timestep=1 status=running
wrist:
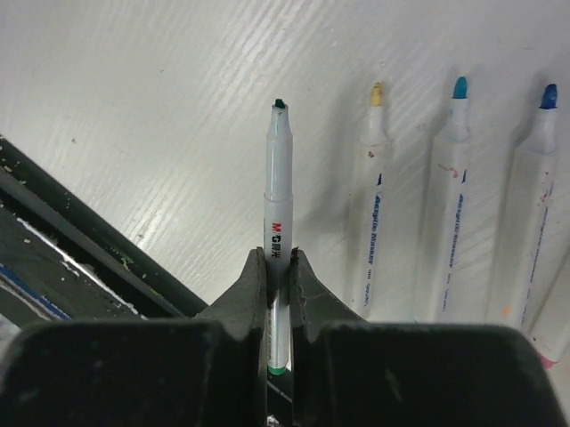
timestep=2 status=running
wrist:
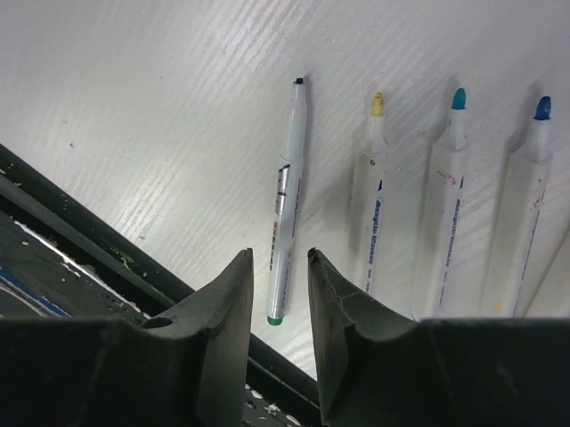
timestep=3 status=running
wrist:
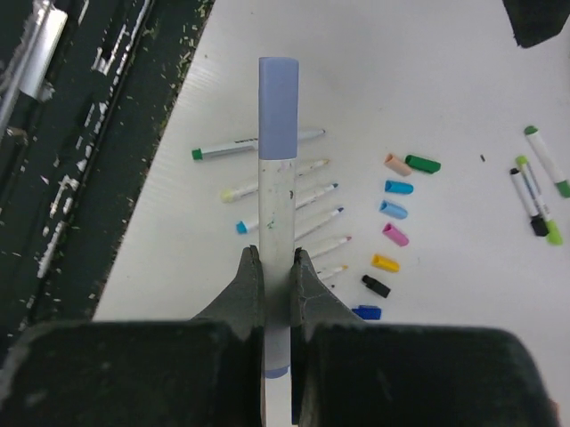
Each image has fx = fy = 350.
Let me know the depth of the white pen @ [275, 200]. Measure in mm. 115 mm
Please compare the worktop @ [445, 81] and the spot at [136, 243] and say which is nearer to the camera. the spot at [136, 243]
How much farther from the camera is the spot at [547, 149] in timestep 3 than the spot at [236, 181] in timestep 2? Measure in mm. 288 mm
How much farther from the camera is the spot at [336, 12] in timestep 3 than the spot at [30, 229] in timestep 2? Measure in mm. 123 mm
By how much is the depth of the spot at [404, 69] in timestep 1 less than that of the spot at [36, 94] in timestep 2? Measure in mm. 48 mm
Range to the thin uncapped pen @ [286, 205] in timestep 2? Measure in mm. 153 mm
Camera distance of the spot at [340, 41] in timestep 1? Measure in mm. 119 mm
